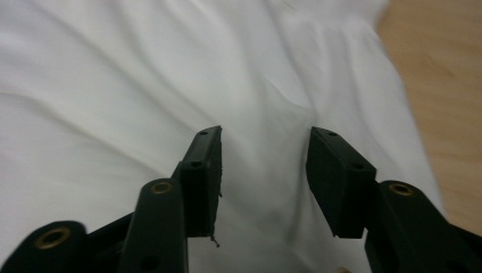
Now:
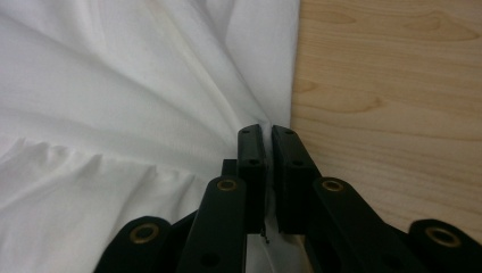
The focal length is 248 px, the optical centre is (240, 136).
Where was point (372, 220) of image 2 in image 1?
on the gripper
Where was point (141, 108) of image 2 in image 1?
[191, 116]
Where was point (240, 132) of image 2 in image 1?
moved
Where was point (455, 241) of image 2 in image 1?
on the gripper
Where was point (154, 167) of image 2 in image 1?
hidden
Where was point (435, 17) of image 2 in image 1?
[428, 64]
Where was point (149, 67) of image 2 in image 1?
[197, 82]
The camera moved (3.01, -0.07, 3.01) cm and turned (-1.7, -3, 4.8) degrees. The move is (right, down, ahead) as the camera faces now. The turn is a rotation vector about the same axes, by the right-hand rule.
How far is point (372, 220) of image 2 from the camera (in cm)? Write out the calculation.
In image 1: it moves with the camera, so can't triangulate
Depth ≈ 5.7 cm
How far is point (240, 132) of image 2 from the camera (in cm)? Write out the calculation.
In image 1: it moved, so can't triangulate
Depth ≈ 9.5 cm
